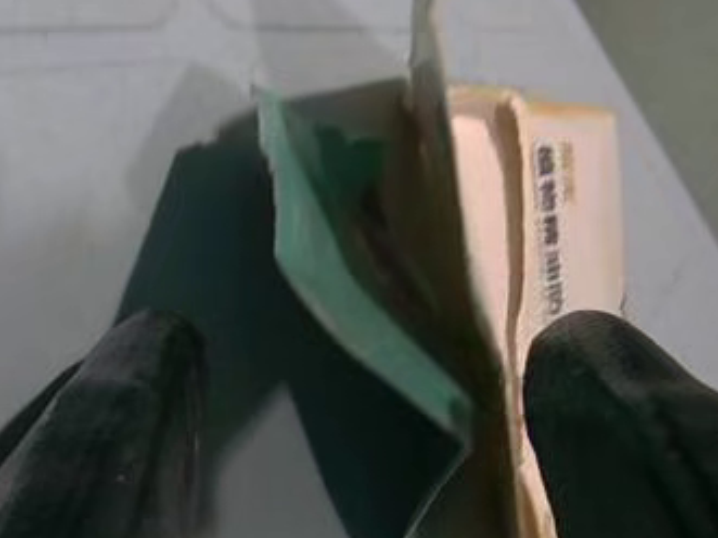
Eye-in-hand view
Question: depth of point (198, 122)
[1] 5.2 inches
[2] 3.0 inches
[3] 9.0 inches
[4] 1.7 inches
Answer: 1

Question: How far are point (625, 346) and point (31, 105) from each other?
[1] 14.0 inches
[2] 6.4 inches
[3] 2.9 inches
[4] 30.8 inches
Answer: 3

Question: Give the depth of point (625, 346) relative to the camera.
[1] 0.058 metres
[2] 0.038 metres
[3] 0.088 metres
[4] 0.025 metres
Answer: 3

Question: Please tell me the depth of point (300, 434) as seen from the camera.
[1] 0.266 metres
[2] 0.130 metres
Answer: 2

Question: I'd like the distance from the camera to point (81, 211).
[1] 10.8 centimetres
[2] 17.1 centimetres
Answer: 1

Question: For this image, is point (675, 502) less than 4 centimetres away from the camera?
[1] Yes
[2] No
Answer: 2

